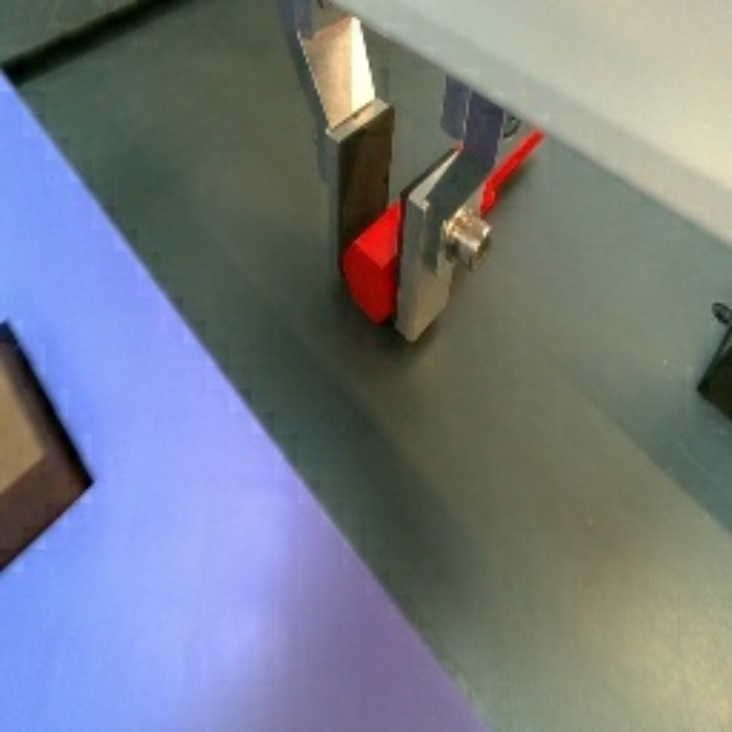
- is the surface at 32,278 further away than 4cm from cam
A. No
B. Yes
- B
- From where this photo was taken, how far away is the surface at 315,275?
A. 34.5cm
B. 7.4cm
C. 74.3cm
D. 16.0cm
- D
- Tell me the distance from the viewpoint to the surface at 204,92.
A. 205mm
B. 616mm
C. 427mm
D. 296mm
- A
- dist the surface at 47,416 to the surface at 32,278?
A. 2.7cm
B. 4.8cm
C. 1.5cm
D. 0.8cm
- A
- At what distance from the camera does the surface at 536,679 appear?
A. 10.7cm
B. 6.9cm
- A
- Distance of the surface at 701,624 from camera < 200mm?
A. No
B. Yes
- B
